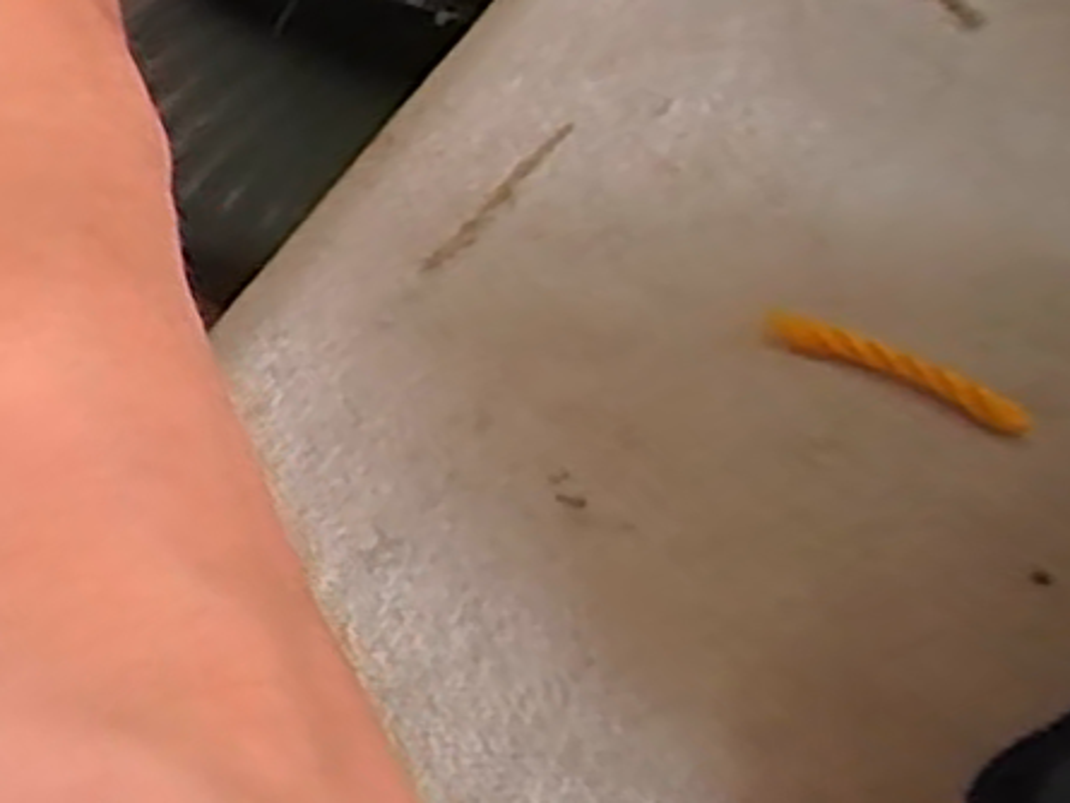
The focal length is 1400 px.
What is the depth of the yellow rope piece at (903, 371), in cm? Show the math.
Endpoints: (766, 317), (1031, 423)
Actual span: about 4.1 cm
Span in the image = sqrt((1031 - 766)^2 + (423 - 317)^2) = 285 px
Depth = focal length * actual span / span in the image = 1400 * 4.1 / 285 = 20.1 cm
